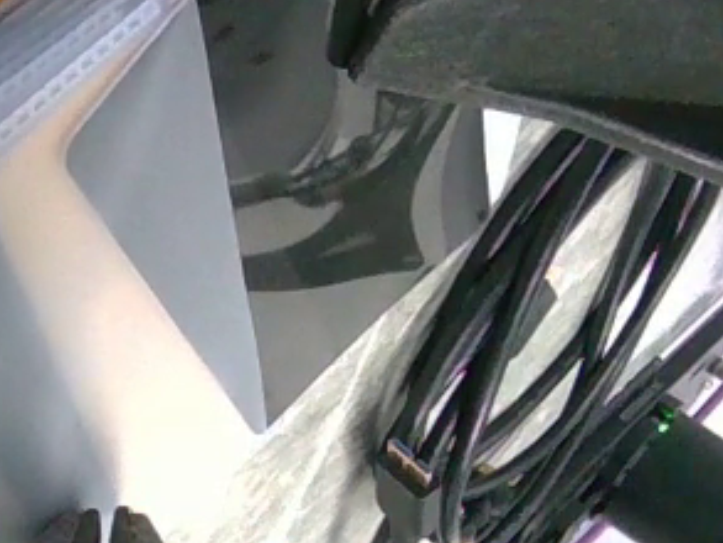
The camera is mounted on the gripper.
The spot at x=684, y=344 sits 548 millimetres from the camera.
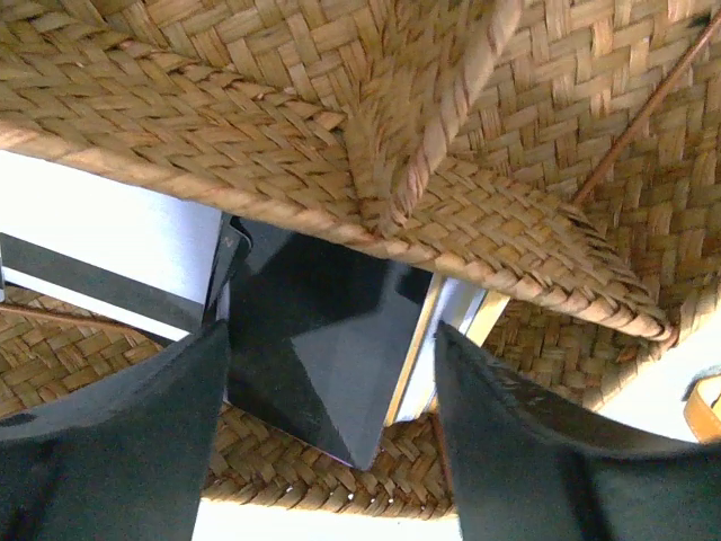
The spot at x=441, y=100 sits 79 millimetres from the camera.
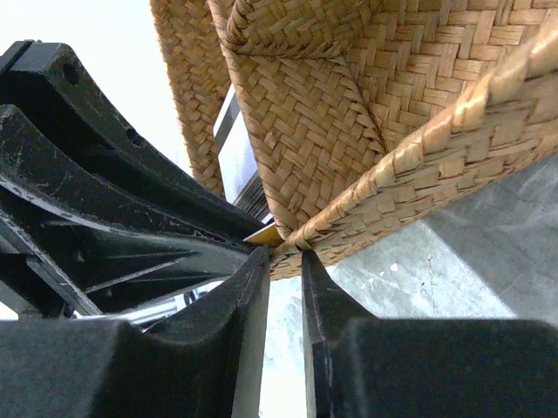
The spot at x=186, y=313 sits 83 millimetres from the camera.
